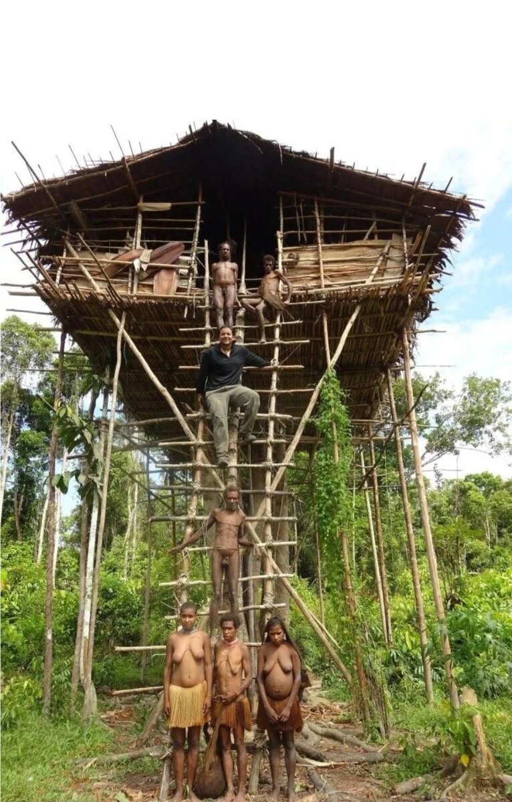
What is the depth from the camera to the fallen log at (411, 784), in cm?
479.3
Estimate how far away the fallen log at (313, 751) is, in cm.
573.8
